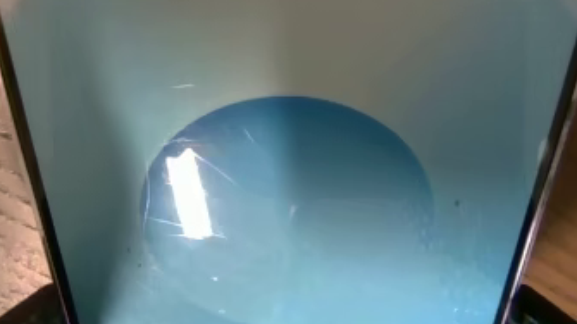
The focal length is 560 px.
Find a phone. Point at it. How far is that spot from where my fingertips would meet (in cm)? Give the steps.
Where the fingertips would meet: at (272, 321), depth ≈ 9.5 cm
Phone: at (291, 30), depth ≈ 6.5 cm
Ahead = object depth - fingertip depth = 6.5 - 9.5 = -3.0 cm
Right of the fingertips ≈ 0.3 cm
Down from the fingertips ≈ -4.4 cm
Distance = sqrt(ahead^2 + right^2 + down^2) = sqrt((-3.0)^2 + 0.3^2 + (-4.4)^2) = 5.3 cm
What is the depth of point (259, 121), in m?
0.071
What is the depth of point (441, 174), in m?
0.074
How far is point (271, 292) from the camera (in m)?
0.086
